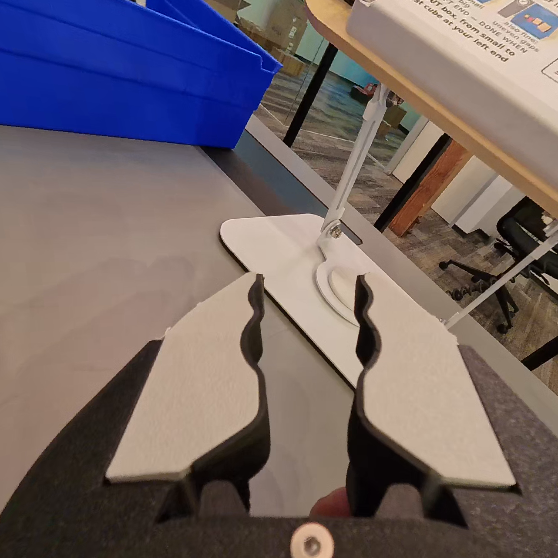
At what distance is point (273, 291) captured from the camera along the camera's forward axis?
26.2cm

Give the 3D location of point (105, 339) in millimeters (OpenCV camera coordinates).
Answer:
(-85, 32, 182)

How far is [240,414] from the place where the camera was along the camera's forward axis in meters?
0.071

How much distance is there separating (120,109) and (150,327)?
208 mm

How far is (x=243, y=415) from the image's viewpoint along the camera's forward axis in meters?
0.071

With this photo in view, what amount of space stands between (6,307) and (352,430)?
0.568 feet

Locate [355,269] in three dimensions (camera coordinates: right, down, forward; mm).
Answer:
(78, -7, 342)

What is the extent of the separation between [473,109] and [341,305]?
15.6cm

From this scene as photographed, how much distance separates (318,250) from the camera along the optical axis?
13.42 inches

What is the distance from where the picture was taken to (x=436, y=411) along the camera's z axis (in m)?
0.069

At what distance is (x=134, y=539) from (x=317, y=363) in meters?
0.192

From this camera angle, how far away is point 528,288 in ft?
11.141

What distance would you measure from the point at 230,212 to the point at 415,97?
0.178m

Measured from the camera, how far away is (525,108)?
166mm

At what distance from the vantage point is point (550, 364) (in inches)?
89.76

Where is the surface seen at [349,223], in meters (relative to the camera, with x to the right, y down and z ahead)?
(0.090, -0.066, 0.438)

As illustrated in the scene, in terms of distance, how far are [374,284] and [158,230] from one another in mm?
193

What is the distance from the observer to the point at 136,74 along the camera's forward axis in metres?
0.297
